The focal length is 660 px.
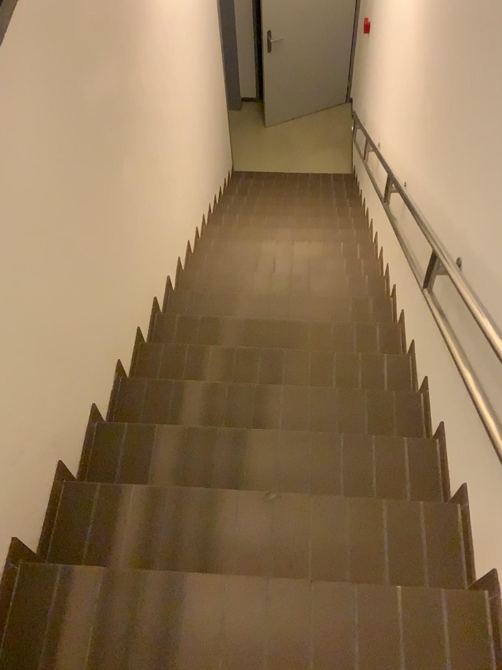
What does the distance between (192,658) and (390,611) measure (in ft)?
1.58

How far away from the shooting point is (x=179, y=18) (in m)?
3.63

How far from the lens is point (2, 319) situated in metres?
1.55

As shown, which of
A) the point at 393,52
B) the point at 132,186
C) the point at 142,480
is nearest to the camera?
the point at 142,480

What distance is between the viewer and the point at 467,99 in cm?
194

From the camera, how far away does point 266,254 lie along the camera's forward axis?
4.18 meters

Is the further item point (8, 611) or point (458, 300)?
point (458, 300)

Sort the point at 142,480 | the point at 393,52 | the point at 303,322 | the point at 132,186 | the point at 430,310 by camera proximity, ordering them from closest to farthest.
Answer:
the point at 142,480
the point at 430,310
the point at 132,186
the point at 303,322
the point at 393,52

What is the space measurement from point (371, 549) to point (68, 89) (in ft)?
5.20

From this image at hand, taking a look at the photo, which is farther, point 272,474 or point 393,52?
point 393,52

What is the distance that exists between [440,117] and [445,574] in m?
1.53

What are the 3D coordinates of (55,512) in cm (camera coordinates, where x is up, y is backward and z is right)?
(-50, -187, -56)

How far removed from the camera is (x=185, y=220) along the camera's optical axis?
161 inches

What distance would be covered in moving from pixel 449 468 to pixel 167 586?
888mm

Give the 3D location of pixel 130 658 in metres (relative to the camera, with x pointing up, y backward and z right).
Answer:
(-0.75, -1.52, -0.28)

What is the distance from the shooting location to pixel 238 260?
4059mm

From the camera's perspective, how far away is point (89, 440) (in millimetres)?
2205

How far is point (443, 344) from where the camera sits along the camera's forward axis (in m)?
2.09

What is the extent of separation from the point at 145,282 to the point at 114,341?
568 millimetres

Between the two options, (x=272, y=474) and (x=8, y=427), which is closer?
(x=8, y=427)

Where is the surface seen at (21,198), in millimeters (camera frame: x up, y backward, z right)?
(337, -1641, -568)

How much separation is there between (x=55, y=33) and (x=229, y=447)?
135cm

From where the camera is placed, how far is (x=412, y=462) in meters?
2.16
